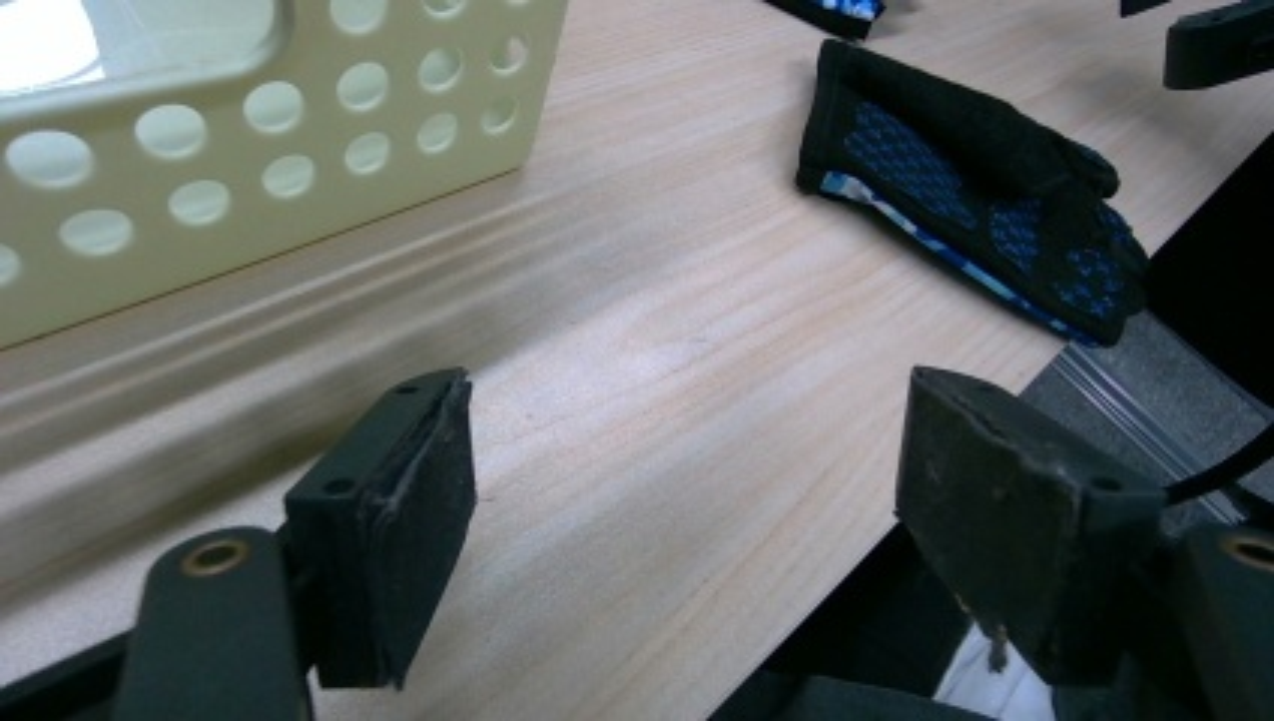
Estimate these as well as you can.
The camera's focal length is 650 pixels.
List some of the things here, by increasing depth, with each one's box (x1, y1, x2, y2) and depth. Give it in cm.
- beige plastic basket: [0, 0, 565, 348]; 10.1 cm
- black blue glove: [796, 39, 1148, 345]; 20.5 cm

